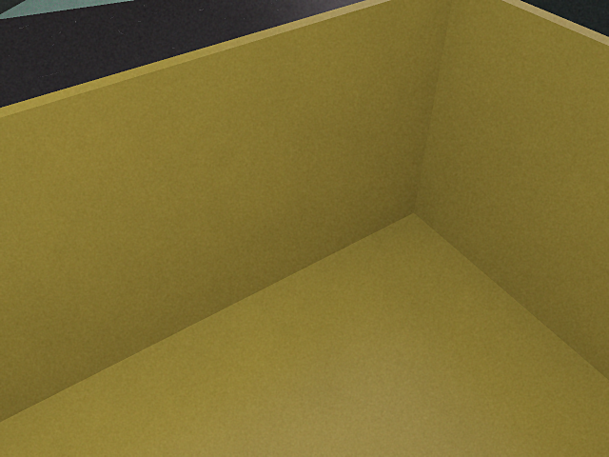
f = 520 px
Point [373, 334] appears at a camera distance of 0.41 m.
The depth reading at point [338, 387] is 0.38 m.
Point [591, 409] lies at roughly 0.36 m from the camera.
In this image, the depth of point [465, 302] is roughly 0.43 m.
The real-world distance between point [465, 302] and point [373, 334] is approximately 0.08 m.
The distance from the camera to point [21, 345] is 0.33 m.
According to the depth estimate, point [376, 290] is 0.44 m from the camera.
